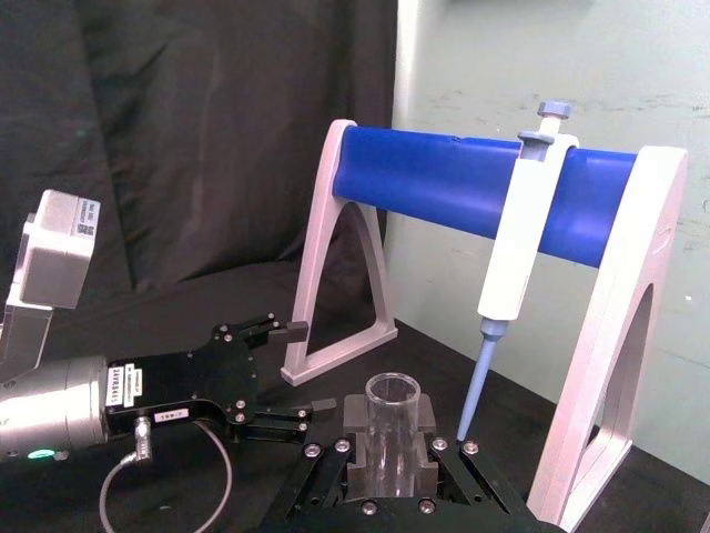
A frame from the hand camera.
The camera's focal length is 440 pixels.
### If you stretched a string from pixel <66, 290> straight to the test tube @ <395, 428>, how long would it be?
0.164 m

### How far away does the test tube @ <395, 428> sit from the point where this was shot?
0.142 m

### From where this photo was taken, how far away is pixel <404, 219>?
1.004 m

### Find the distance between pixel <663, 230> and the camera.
0.255 m

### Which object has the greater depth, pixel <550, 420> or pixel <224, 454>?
pixel <550, 420>

